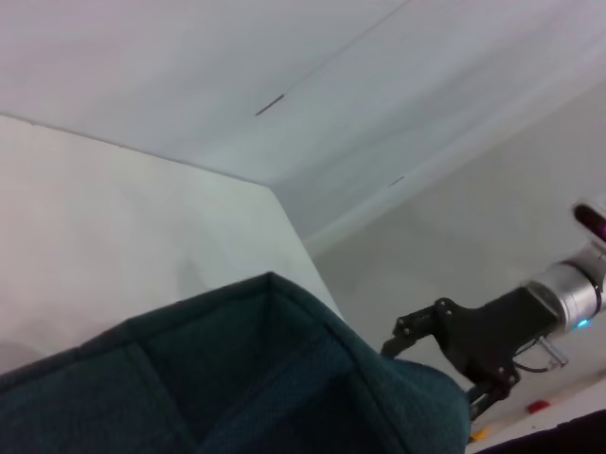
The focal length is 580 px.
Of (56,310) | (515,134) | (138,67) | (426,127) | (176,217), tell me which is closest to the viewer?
(56,310)

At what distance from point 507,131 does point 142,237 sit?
106.4 cm

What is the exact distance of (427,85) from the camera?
83.8 centimetres

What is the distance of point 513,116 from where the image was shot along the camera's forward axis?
49.53 inches

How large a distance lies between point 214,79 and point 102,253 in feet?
0.649

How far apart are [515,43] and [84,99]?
2.077ft

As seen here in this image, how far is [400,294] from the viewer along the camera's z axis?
5.100 ft

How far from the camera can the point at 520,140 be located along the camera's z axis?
4.680 feet

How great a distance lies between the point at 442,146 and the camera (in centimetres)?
119.6

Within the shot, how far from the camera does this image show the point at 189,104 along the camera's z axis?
0.580 meters

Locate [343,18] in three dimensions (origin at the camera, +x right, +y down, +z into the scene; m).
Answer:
(0.045, -0.206, 0.564)

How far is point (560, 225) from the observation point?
4.716ft

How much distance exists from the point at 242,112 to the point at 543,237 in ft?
3.485

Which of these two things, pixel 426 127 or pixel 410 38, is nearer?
pixel 410 38

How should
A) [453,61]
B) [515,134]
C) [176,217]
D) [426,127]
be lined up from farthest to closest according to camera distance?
[515,134]
[426,127]
[453,61]
[176,217]

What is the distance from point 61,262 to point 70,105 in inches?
5.58

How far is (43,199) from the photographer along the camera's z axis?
45.4 cm

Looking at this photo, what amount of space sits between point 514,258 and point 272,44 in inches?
44.15

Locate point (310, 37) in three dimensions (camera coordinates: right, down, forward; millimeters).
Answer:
(13, -189, 567)

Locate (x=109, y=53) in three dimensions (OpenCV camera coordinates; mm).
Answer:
(-146, -137, 452)

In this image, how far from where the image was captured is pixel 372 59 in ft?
2.209

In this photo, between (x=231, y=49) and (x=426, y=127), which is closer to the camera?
(x=231, y=49)

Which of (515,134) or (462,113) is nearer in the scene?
(462,113)
